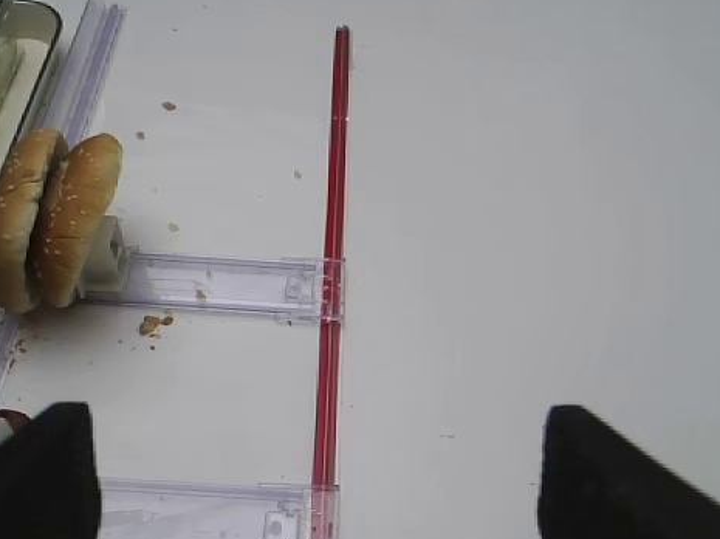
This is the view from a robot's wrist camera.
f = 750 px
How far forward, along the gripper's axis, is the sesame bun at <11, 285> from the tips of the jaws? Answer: 21.5 centimetres
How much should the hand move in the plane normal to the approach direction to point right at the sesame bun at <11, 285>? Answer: Left: 13.7 centimetres and down: 6.5 centimetres
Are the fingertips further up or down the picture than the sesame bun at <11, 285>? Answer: Down
